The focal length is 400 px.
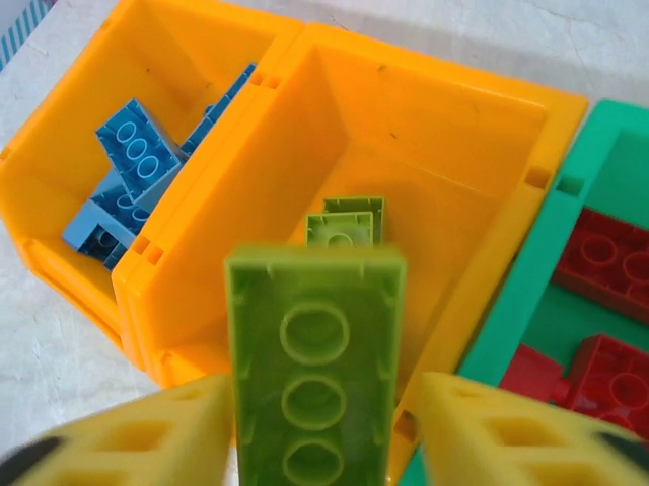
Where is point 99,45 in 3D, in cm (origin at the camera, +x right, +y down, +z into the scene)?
(-12.0, -10.9, 21.6)

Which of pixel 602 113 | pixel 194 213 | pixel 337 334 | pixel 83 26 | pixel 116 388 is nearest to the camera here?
pixel 337 334

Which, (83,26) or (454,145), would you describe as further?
(83,26)

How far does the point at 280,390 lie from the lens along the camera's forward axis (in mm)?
84

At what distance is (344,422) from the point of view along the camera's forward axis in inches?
3.36

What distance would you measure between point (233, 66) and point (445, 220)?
0.497 ft

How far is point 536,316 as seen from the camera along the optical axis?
181 millimetres

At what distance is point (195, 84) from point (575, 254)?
0.25 metres

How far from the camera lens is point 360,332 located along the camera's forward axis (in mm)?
81

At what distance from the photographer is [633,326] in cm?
17.1

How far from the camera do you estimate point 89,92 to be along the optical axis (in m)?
0.22

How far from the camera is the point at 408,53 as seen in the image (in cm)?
15.9

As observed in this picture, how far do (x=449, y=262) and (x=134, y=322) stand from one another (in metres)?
0.15

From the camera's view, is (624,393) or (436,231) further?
(436,231)

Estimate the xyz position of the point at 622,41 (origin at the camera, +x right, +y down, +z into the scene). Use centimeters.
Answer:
(16.6, -11.2, 21.8)

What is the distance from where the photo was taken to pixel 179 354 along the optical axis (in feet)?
0.59

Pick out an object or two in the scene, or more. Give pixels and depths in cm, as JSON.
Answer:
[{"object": "green bin", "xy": [582, 141], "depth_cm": 12.8}, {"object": "lime brick", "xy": [314, 354], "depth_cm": 8.1}, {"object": "end orange bin", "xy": [162, 41], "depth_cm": 24.0}]

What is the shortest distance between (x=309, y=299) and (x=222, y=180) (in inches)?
3.98
